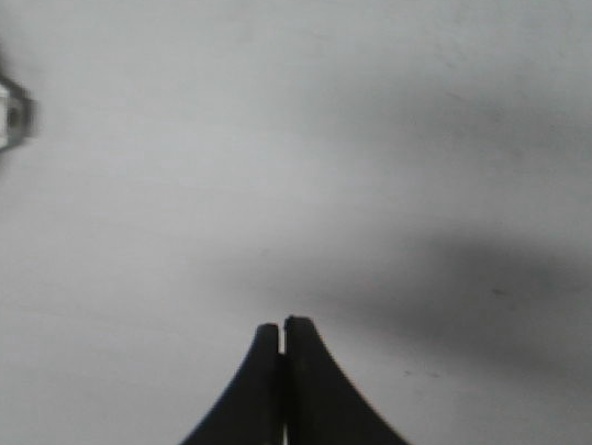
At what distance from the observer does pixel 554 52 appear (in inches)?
8.89

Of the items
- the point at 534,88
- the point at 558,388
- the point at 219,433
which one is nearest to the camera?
the point at 219,433

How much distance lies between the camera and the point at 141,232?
25.0 centimetres

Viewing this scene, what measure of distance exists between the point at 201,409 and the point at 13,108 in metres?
0.17

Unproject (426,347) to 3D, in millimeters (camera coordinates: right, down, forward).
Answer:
(61, 58, 256)

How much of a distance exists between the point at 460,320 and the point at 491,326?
0.046ft

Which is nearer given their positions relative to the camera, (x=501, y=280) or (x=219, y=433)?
(x=219, y=433)

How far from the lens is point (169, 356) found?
0.862 ft

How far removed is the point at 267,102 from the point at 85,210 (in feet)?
0.32

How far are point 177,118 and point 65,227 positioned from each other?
2.95 inches

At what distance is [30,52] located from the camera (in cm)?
23.6

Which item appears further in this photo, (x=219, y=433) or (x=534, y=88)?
(x=534, y=88)

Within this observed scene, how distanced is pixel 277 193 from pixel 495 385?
0.444 ft

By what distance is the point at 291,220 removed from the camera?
0.25m

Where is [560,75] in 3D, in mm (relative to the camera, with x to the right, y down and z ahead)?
(109, -61, 228)

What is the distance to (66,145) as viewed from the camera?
9.58 inches

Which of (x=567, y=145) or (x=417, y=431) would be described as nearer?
(x=567, y=145)

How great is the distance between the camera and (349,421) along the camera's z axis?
7.7 cm

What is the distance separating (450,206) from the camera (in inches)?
9.51

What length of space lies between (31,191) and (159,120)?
7.0 cm

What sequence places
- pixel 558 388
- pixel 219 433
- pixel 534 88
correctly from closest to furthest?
1. pixel 219 433
2. pixel 534 88
3. pixel 558 388

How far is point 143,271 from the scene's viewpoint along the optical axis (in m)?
0.25

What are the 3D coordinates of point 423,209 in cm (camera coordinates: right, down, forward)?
(5.7, -0.6, 24.2)
